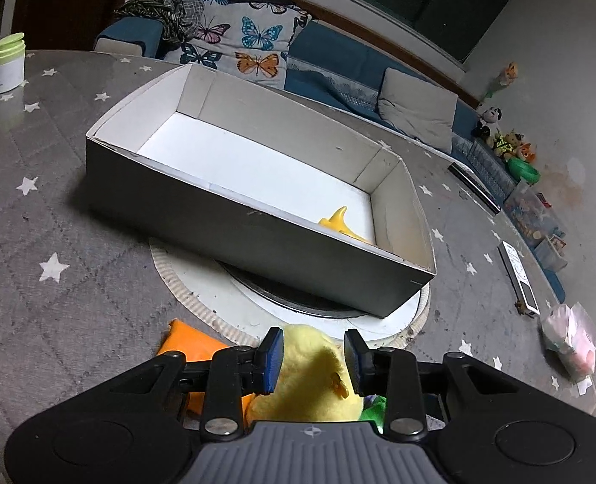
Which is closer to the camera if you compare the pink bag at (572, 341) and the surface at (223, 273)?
surface at (223, 273)
